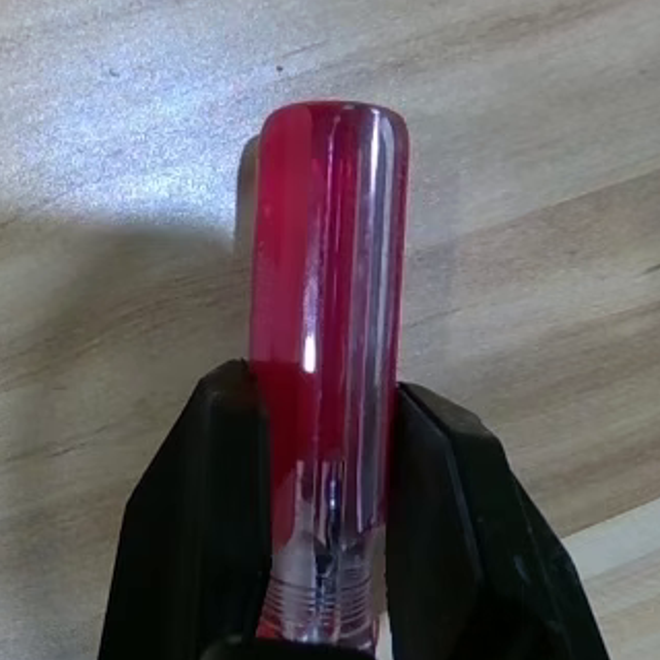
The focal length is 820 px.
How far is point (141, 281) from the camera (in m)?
0.126
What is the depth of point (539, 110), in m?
0.132
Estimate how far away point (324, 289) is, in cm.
10.8
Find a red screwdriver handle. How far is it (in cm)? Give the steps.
Position in the image: (326, 275)
Endpoints: (251, 369), (395, 377)
Size in the image = √((395 − 251)² + (377 − 369)²) = 144 px
Real size ≈ 2.0 cm
Distance from the camera = focal length × real size / size in the image = 820 × 2.0 / 144 = 11.4 cm
